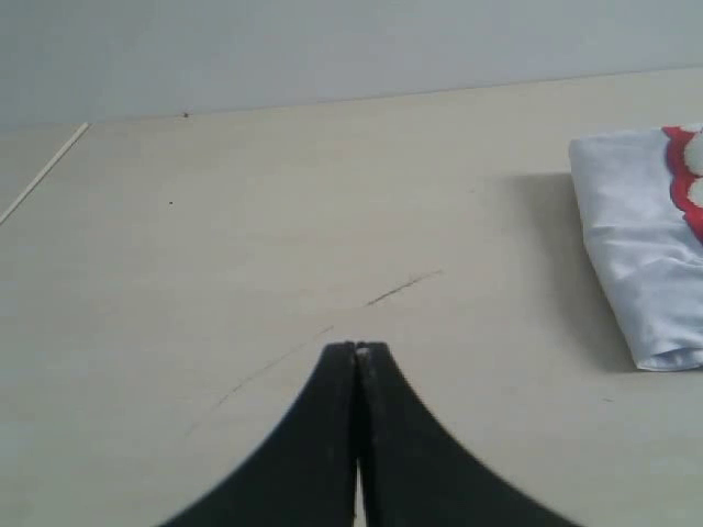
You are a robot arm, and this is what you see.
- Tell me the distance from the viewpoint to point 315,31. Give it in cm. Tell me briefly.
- Close to 60.7 centimetres.
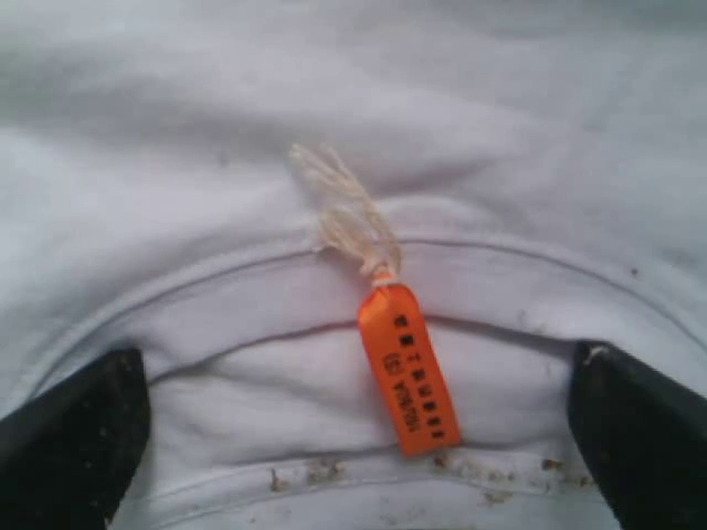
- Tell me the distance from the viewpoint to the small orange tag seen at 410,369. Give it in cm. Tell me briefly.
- Close to 11.2 centimetres.
